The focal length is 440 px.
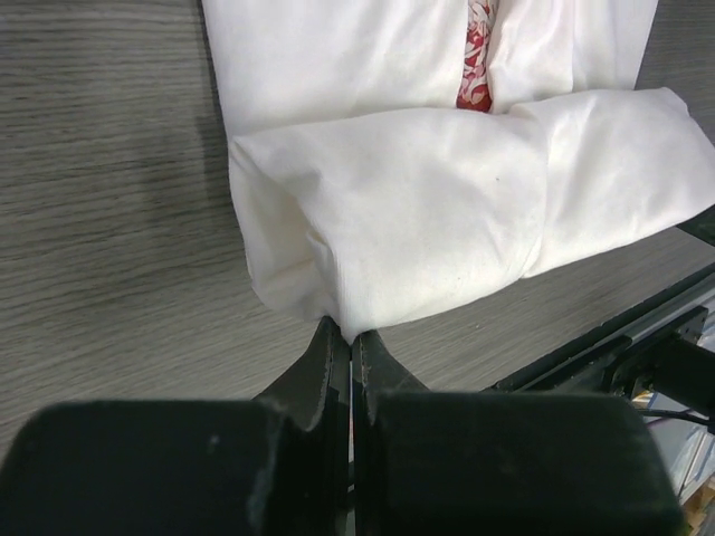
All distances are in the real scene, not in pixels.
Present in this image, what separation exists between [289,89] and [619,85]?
208mm

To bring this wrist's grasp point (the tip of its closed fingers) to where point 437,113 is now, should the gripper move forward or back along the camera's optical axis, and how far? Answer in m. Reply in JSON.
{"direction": "forward", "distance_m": 0.023}

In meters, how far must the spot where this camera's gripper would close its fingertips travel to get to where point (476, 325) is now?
0.149

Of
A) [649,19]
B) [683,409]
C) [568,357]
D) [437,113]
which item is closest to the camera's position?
[437,113]

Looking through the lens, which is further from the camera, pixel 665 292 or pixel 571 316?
pixel 665 292

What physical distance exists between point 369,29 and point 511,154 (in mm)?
77

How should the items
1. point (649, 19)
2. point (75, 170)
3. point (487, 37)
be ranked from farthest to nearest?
point (649, 19), point (487, 37), point (75, 170)

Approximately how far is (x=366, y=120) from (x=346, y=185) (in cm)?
3.2

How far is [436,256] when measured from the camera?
0.153 meters

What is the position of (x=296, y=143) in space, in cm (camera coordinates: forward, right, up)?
(14.4, -2.0, 4.2)

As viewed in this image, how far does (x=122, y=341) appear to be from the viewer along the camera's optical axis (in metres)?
0.157

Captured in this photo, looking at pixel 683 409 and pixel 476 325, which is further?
pixel 683 409

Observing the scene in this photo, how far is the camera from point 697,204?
0.229 meters

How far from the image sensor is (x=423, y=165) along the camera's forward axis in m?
0.164

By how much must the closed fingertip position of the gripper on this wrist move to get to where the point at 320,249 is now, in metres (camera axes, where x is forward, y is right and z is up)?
(-0.017, -0.008, 0.025)

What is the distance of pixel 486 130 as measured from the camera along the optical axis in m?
0.184

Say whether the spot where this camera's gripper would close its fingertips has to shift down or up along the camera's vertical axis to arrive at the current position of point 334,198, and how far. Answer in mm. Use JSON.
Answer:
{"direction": "up", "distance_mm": 41}

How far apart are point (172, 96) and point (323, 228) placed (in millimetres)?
65

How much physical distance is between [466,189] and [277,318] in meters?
0.096

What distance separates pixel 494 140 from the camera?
7.25 inches

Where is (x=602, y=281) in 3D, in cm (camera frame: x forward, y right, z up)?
(35.2, 19.7, -0.9)

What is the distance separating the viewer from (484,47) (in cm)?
19.5

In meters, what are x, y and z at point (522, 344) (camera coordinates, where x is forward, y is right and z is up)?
(0.316, 0.118, -0.053)

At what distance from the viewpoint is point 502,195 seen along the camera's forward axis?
18.2 centimetres

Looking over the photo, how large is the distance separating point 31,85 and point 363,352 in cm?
11.6

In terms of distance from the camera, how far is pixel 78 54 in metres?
0.122

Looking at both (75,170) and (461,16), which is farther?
(461,16)
